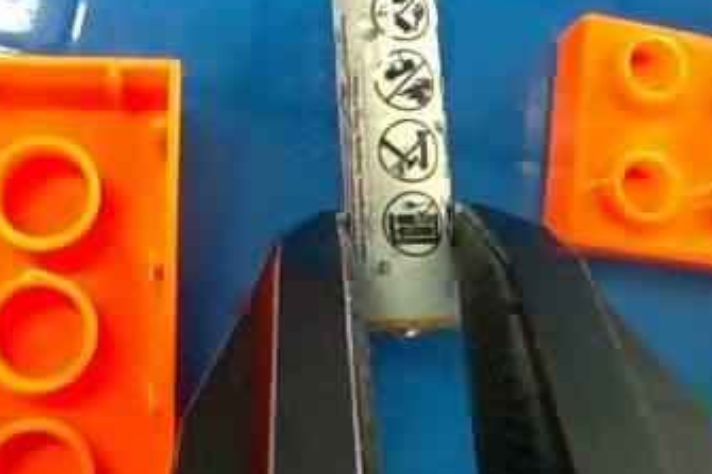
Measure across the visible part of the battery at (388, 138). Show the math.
Actual span ~ 1.3 cm
Edge pixels: (342, 142), (446, 135)
Span in the image = sqrt((446 - 342)**2 + (142 - 135)**2) = 104 px
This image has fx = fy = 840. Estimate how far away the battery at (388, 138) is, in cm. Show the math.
Distance from the camera = focal length * actual span / span in the image = 840 * 1.3 / 104 = 10.5 cm
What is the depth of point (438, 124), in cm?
10.5
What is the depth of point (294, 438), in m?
0.063
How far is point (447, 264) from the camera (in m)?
0.100
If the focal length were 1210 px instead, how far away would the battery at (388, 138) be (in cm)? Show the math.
Distance from the camera = focal length * actual span / span in the image = 1210 * 1.3 / 104 = 15.1 cm
